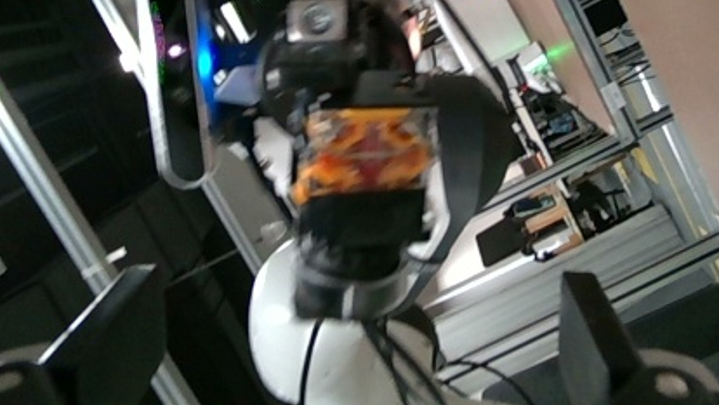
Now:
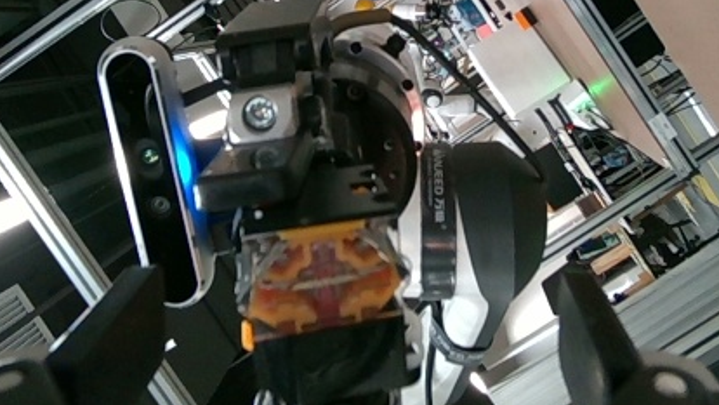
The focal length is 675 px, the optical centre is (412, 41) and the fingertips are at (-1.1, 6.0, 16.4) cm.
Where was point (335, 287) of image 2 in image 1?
[377, 160]
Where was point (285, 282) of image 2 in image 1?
[340, 151]
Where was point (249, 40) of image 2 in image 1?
out of view
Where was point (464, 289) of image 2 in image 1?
[434, 201]
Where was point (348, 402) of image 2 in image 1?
[373, 250]
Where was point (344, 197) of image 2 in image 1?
[389, 91]
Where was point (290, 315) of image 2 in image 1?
[341, 177]
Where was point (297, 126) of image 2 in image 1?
[347, 32]
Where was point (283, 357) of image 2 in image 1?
[330, 209]
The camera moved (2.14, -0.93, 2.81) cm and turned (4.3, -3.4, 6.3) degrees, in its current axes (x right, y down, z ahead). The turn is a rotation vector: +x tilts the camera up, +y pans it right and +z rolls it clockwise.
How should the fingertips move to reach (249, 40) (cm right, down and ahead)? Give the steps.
Match in image 1: out of view, so can't triangulate
Estimated depth ≈ 19.6 cm
Right of the camera = (x - centre x) * depth / focal length = (249 - 412) * 19.6 / 675 = -4.7 cm
Down from the camera = (y - centre y) * depth / focal length = (40 - 41) * 19.6 / 675 = 0.0 cm
From the fingertips = (right, down, depth) - fingertips = (-4.7, 0.0, 19.6) - (-1.1, 6.0, 16.4) = (-3.6, -6.0, 3.2) cm
Is that point where the fingertips would close? no
